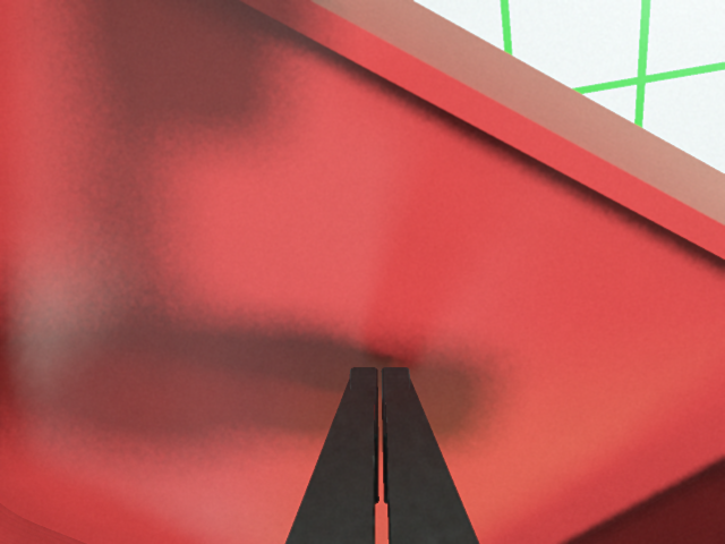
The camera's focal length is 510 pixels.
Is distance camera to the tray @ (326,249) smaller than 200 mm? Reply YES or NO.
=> YES
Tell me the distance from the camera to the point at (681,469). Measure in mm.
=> 142 mm
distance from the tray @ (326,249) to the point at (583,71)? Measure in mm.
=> 64 mm
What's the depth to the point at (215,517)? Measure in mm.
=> 219 mm
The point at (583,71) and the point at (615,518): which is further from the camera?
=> the point at (615,518)
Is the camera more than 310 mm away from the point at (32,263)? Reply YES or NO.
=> NO
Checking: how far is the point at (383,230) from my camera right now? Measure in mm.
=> 113 mm
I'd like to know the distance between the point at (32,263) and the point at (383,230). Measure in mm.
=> 102 mm
